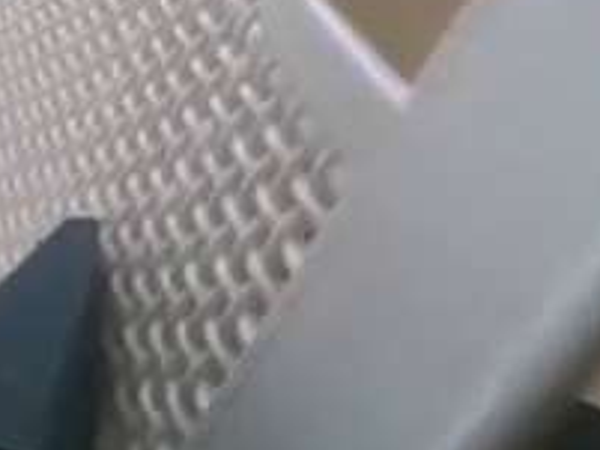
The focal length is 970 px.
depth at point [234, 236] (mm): 103
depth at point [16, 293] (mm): 83
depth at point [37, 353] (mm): 72
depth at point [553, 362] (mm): 64
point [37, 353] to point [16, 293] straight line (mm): 12
